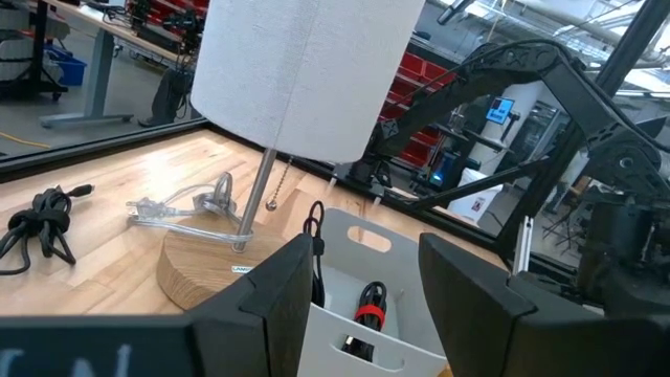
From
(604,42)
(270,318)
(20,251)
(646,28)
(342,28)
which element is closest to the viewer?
(270,318)

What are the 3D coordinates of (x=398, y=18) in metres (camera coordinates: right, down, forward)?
(0.043, -0.123, 0.240)

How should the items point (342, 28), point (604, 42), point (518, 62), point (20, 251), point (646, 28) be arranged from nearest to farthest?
point (342, 28) → point (20, 251) → point (518, 62) → point (646, 28) → point (604, 42)

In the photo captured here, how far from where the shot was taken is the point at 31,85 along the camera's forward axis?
8.491ft

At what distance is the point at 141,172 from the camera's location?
1.609 ft

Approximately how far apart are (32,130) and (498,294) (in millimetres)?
2999

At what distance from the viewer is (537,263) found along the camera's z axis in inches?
32.46

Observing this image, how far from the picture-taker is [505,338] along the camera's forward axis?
2.44 inches

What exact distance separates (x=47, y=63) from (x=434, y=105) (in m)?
3.41

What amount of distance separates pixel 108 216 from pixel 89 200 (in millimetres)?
33

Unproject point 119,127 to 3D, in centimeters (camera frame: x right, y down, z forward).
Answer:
(-174.7, -51.8, 269.3)

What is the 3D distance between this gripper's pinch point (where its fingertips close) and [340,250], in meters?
0.35

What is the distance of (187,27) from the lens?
2287mm

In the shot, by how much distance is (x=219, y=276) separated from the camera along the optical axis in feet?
0.99

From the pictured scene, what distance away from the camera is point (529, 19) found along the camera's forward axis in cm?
424.8

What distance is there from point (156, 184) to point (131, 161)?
7.0cm

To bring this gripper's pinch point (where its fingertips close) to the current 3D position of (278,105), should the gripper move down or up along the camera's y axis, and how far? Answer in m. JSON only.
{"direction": "up", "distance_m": 0.078}

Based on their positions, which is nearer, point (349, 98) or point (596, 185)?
point (349, 98)

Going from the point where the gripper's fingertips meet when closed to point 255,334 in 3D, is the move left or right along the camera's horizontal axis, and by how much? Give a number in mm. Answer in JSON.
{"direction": "left", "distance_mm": 23}

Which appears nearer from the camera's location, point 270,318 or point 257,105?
point 270,318

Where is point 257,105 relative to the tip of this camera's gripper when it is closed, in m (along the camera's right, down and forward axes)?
(-0.066, -0.079, 0.123)

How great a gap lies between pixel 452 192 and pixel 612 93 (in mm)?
371

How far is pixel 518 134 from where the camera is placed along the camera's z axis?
403.7cm

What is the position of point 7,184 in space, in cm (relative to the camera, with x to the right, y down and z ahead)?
(-35.1, -0.7, 35.7)

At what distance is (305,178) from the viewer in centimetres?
75.8

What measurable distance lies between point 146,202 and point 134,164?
14.9 centimetres

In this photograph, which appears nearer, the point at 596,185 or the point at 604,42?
the point at 596,185
